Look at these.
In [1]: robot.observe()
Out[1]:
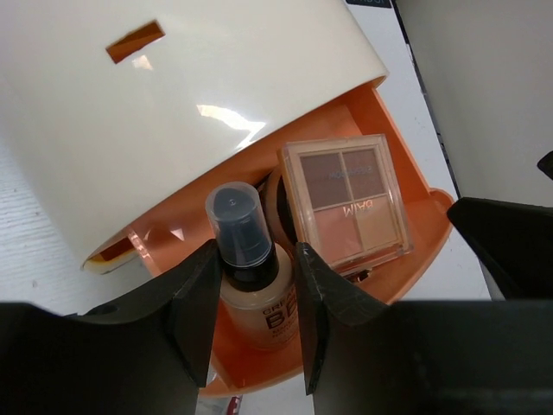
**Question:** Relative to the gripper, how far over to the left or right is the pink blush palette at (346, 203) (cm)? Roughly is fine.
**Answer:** 4 cm to the right

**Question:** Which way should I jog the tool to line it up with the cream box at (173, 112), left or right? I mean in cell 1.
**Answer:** left

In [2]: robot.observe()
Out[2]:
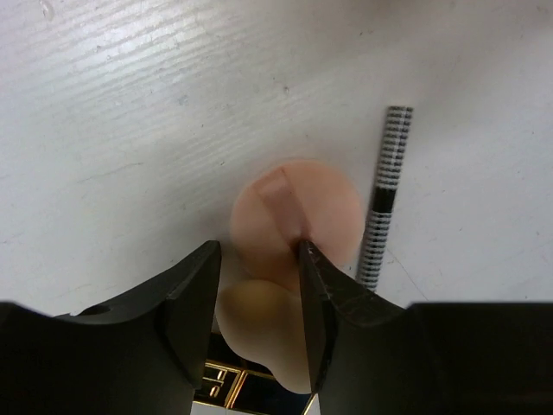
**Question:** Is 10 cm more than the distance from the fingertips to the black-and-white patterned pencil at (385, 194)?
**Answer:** yep

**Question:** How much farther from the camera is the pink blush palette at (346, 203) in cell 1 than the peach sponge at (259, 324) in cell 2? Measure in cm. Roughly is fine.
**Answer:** 4 cm

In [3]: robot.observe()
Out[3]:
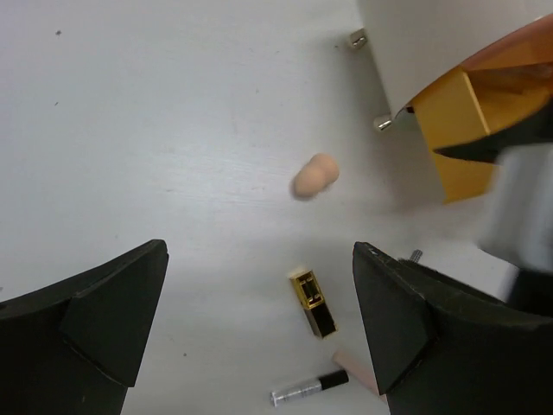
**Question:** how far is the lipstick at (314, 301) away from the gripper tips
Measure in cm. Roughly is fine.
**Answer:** 25 cm

